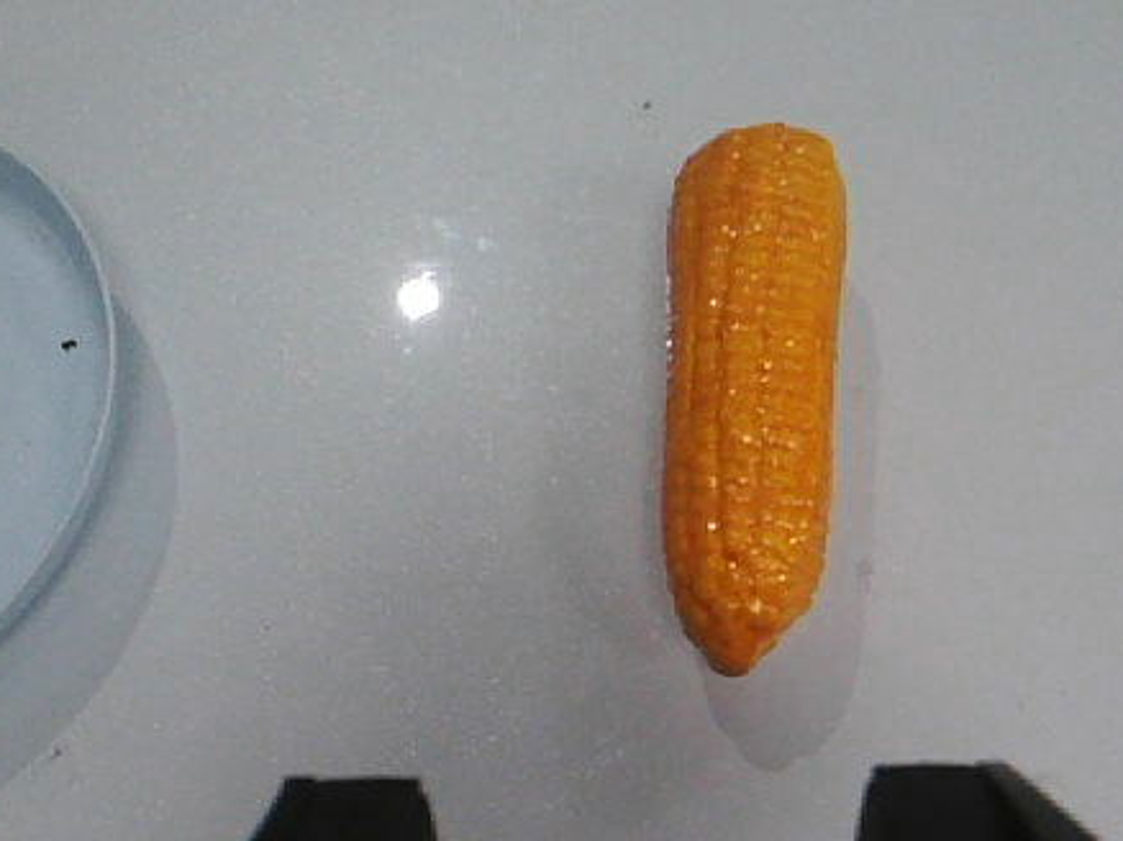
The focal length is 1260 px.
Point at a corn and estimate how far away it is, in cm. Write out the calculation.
Location: (760, 208)
Edges: (747, 671), (760, 127)
Span in the image = sqrt((760 - 747)^2 + (671 - 127)^2) = 544 px
Actual span ≈ 13.1 cm
Distance from the camera = focal length * actual span / span in the image = 1260 * 13.1 / 544 = 30.3 cm
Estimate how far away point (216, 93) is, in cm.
37.1
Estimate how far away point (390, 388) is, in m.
0.334
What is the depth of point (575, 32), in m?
0.373
